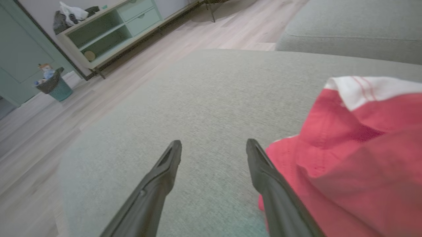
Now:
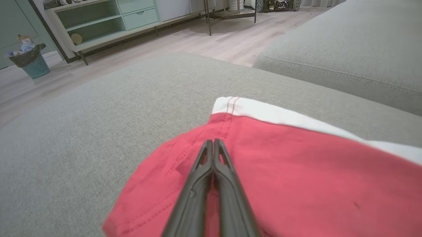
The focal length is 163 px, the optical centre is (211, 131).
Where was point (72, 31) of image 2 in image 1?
[84, 49]
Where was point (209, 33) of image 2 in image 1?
[213, 20]
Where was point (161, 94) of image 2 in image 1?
[206, 99]
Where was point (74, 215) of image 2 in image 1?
[175, 225]
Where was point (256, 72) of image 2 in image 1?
[291, 57]
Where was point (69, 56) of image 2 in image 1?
[86, 74]
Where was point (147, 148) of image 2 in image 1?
[217, 155]
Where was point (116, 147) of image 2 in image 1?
[187, 157]
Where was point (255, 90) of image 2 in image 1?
[301, 77]
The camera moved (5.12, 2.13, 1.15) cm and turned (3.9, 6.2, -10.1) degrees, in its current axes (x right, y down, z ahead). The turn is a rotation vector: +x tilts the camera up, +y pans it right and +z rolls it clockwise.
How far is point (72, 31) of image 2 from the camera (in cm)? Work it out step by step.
Same point in image 1: (84, 49)
Lens distortion: too large to triangulate
Estimated depth ≈ 152.0 cm
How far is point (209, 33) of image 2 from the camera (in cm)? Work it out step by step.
Same point in image 1: (213, 20)
Lens distortion: small
Corrected for the turn = (213, 20) rotated by (-3.9, -6.2, 10.1) degrees = (213, 36)
Parallax in x = 213 - 209 = 4 px, too small to triangulate
Estimated depth ≈ 187.1 cm
